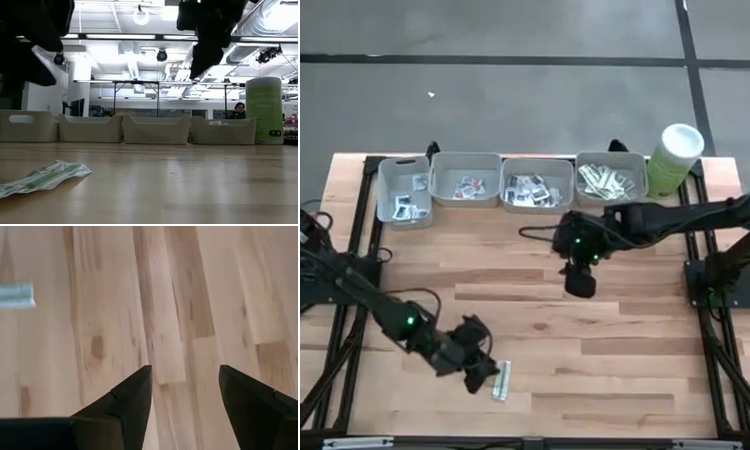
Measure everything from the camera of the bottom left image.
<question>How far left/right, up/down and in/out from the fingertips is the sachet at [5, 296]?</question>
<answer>Left 9.8 in, up 0.4 in, forward 7.6 in</answer>
